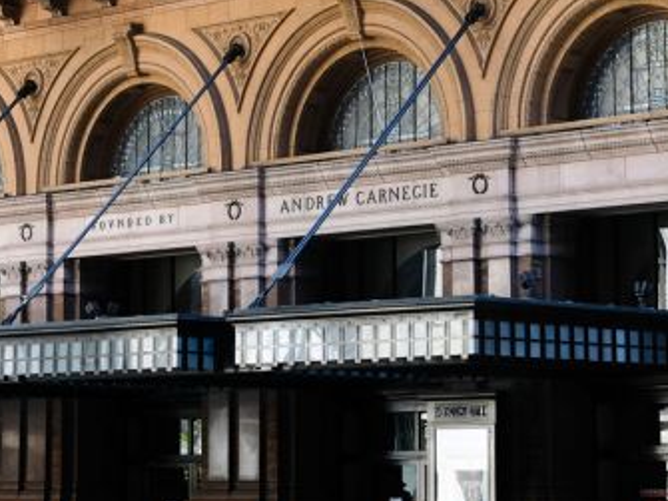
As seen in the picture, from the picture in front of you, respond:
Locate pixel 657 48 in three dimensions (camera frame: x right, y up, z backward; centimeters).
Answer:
(433, 270, -3080)

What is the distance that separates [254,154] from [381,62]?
7.80ft

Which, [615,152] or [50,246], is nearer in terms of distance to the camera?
[615,152]

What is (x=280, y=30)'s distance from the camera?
111ft

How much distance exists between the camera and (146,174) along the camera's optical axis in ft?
117

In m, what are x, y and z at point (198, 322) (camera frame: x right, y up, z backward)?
(-1.70, -0.90, -28.49)

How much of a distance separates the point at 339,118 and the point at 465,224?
377 centimetres

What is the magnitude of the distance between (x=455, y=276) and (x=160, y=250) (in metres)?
5.62

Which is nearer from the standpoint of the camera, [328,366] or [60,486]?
[328,366]

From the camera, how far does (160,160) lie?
3603 centimetres

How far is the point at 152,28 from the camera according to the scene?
35.5 m

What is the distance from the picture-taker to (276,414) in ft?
109

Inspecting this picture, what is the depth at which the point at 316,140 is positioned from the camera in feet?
112

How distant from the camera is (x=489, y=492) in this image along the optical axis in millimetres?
30515

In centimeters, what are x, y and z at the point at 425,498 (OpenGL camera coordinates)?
(133, -358, -3294)

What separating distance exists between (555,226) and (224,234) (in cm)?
556

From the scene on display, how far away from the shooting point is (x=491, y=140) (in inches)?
1225

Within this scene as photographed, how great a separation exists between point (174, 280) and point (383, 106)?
499cm

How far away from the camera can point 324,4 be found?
33.4 meters

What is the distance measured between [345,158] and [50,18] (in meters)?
6.67
